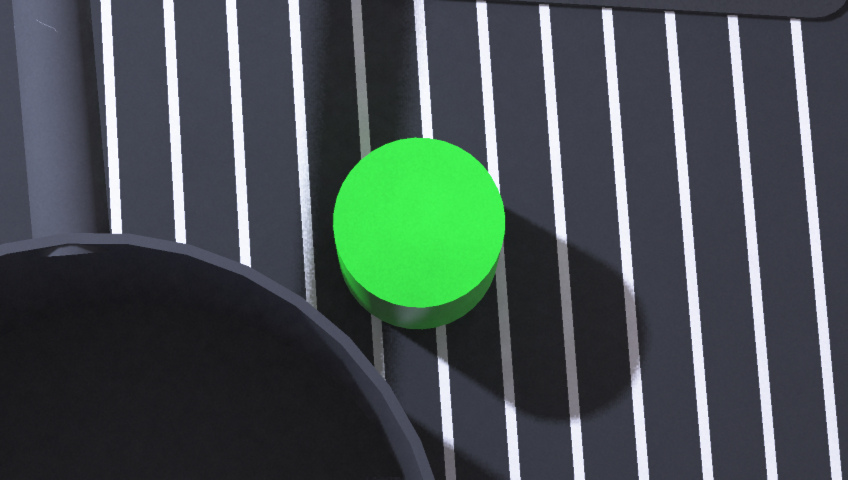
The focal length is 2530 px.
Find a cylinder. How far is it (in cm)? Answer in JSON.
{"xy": [418, 232], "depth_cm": 76.5}
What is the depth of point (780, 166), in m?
0.827
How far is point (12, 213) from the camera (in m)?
0.823
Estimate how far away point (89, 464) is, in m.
0.807
